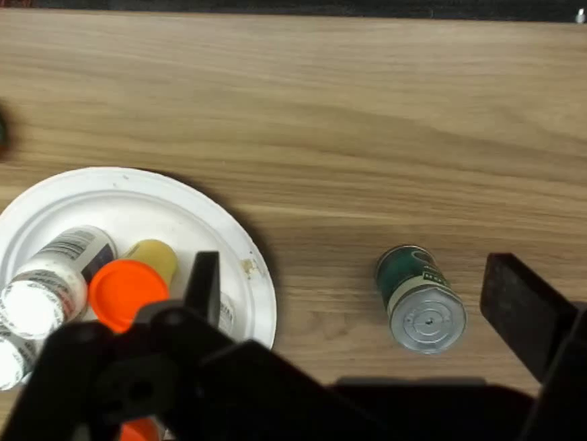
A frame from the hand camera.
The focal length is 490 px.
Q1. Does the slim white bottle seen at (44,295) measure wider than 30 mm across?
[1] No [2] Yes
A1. [2] Yes

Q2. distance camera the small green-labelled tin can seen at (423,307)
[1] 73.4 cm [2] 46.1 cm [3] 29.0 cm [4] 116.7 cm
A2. [3] 29.0 cm

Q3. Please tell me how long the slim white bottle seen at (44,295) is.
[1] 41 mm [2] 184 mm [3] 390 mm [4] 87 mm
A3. [4] 87 mm

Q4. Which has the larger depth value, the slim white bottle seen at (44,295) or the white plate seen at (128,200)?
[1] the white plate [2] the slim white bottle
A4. [1] the white plate

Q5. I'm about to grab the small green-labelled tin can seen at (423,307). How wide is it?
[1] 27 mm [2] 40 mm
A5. [2] 40 mm

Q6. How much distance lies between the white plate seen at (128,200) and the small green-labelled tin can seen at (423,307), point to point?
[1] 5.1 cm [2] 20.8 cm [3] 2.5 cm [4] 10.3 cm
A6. [2] 20.8 cm

